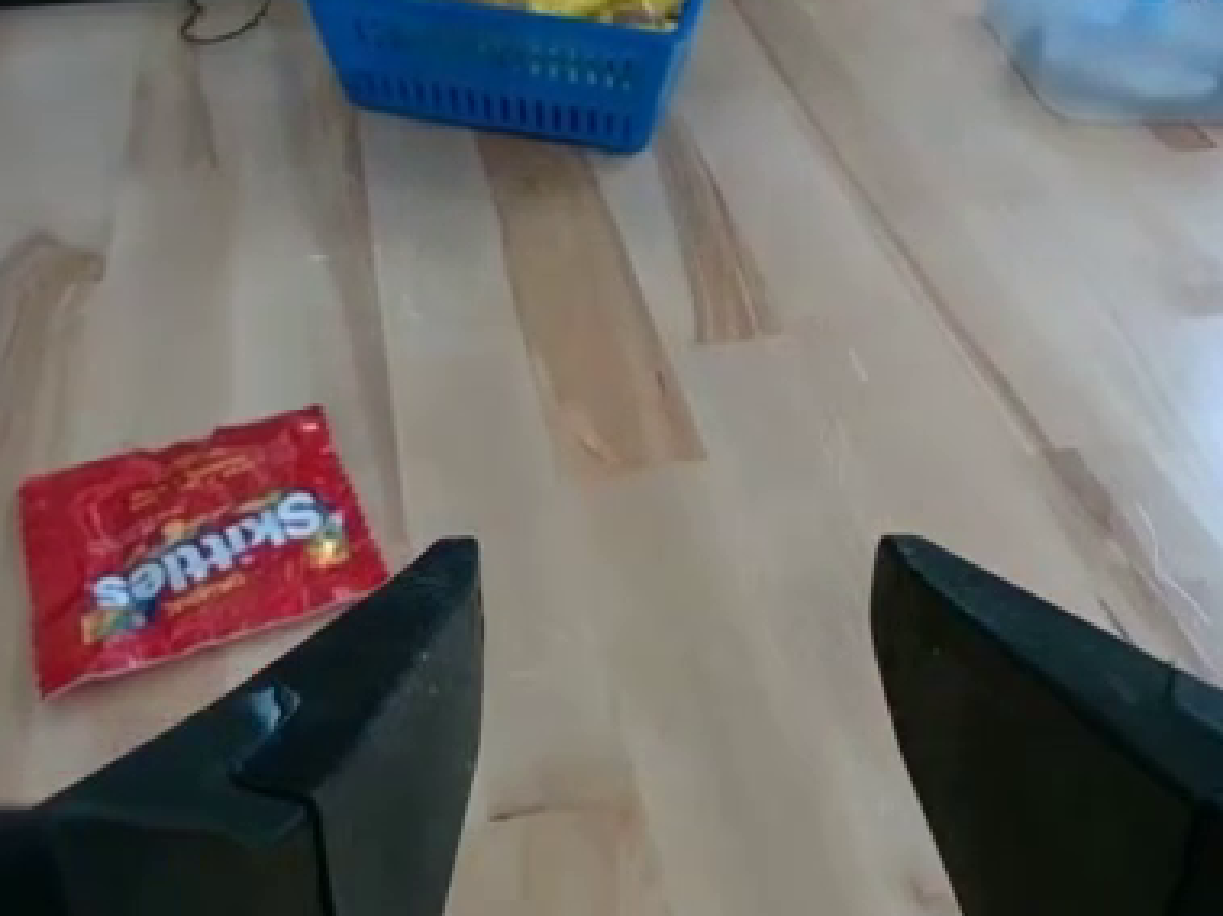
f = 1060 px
estimated width of the red packet near (201,540):
81mm
Euclidean the red packet near (201,540)–the blue basket near (479,66):
219mm
